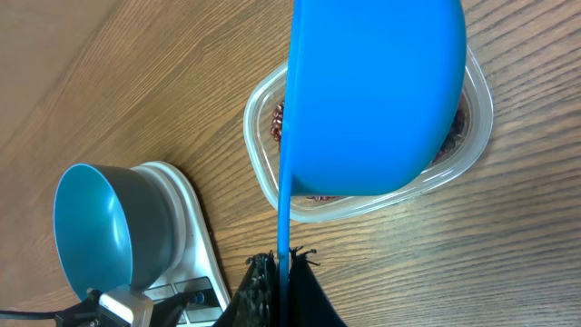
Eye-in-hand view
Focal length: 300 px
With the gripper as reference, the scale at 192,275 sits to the left.
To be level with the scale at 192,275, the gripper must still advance 195 millimetres.
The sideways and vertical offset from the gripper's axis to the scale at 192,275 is 117 millimetres left and 202 millimetres down.
